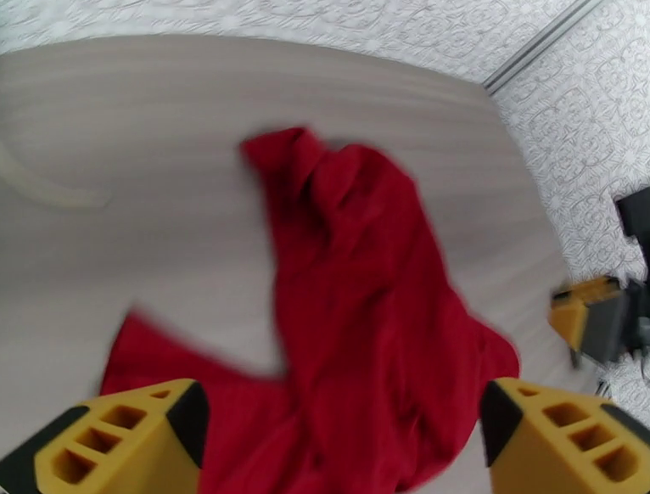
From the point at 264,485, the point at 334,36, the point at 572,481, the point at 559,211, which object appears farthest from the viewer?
the point at 559,211

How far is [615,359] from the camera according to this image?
0.188m

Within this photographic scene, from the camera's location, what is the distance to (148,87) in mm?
322

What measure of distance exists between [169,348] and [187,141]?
19.8 centimetres

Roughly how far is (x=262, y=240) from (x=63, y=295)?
18.9 centimetres

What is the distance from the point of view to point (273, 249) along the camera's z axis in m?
0.326

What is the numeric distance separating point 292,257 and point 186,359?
13.0 cm

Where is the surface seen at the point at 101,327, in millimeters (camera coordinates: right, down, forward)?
(-173, 63, 228)

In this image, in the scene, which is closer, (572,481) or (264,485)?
(572,481)

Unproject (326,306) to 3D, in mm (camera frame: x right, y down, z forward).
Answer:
(1, 52, 310)

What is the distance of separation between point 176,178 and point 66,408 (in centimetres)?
22.7

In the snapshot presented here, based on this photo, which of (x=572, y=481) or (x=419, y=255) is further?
(x=419, y=255)

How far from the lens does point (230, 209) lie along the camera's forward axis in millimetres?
320

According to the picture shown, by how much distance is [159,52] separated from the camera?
1.136 ft

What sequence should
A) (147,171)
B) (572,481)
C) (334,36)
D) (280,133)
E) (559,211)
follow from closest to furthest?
(572,481)
(147,171)
(280,133)
(334,36)
(559,211)

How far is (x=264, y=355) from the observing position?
285 millimetres

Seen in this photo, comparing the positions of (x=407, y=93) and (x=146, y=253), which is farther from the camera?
(x=407, y=93)

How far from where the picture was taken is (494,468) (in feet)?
0.244

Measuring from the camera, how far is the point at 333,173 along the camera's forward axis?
32.9cm

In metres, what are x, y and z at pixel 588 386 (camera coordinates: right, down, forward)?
(0.542, 0.293, 0.528)

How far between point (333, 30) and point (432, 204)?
296 millimetres

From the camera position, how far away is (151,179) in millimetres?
292

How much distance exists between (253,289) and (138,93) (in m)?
0.242
